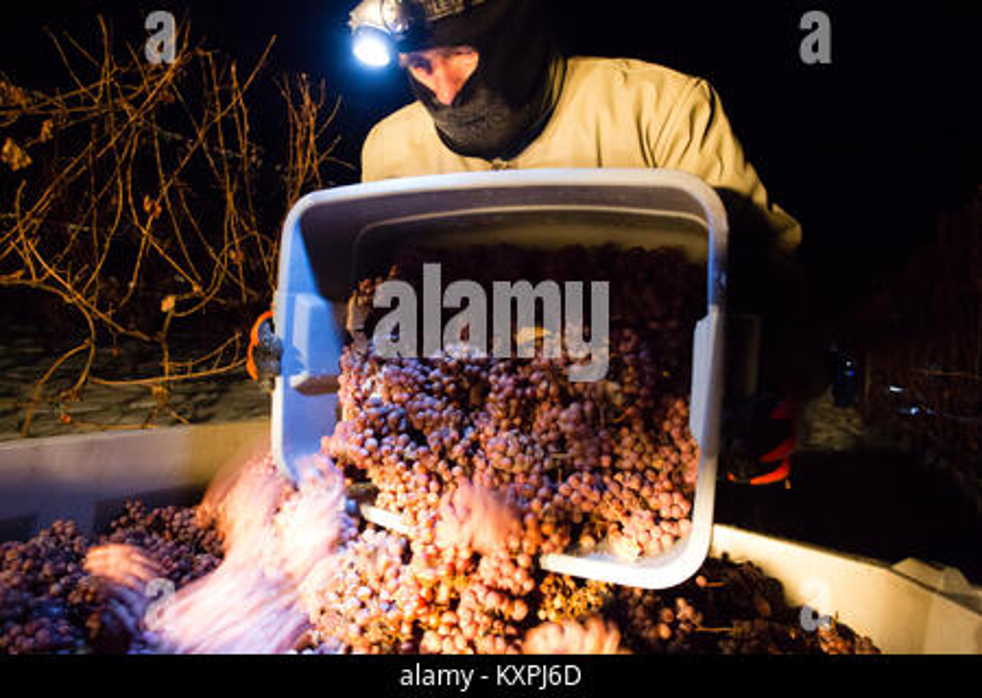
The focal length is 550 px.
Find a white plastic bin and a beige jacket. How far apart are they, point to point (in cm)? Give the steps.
White plastic bin: at (487, 219), depth ≈ 66.9 cm
Beige jacket: at (603, 138), depth ≈ 71.5 cm
Offset in the image plane ≈ 18.8 cm
Depth offset = 71.5 − 66.9 = 4.6 cm
Total distance = √(offset in the image plane² + depth offset²) = √(18.8² + 4.6²) = 19.4 cm
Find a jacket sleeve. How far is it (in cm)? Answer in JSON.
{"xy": [723, 166], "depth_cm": 63.8}
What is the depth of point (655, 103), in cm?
69.3
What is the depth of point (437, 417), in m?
0.660
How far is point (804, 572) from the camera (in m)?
0.679
